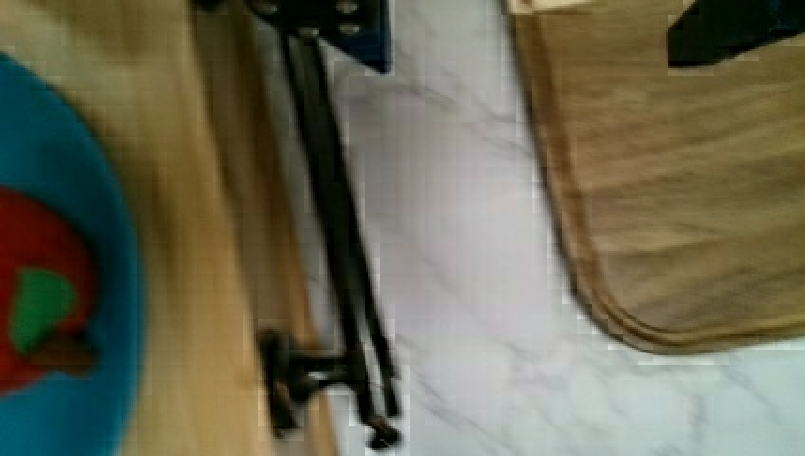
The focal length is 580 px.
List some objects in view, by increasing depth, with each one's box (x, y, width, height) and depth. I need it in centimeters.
- red toy tomato: [0, 188, 97, 207]; 19.6 cm
- blue plate: [0, 55, 144, 401]; 25.3 cm
- wooden cutting board: [0, 0, 334, 456]; 26.0 cm
- wooden cutting board: [509, 0, 296, 353]; 35.7 cm

